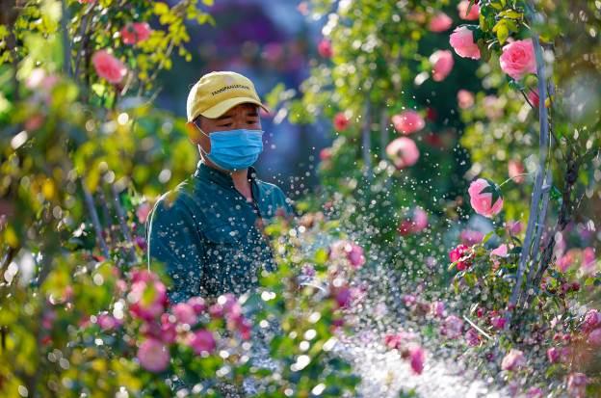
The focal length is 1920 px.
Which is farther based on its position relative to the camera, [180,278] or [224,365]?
[180,278]

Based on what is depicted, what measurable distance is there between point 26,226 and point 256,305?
894 millimetres

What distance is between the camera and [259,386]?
3965mm

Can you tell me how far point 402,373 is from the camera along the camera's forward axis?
4660mm

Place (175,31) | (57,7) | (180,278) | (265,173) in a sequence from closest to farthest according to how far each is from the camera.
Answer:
(57,7), (180,278), (175,31), (265,173)

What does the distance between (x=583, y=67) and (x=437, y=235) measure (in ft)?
13.8

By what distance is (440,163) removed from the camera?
13.7m

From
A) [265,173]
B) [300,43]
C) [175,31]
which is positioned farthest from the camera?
[300,43]

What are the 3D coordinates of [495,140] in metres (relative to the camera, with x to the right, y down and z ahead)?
(1.19, -0.36, 11.73)

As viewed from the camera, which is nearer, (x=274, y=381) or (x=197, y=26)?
(x=274, y=381)

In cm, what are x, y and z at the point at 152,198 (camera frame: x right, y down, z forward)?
(-22, 0, 291)

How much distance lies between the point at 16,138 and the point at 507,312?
2.68 meters

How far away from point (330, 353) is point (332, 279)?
3.96ft

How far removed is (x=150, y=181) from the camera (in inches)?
111

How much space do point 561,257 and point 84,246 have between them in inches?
85.7

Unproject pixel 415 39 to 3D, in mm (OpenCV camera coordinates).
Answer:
(676, -940, 11297)

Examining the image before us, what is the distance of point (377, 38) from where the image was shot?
1136cm

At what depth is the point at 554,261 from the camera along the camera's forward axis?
5.95 meters

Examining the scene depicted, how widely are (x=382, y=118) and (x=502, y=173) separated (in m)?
0.83

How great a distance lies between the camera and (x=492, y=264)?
5.66m

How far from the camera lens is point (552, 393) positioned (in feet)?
15.0

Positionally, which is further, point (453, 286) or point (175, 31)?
point (175, 31)

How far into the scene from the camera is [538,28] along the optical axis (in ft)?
15.8
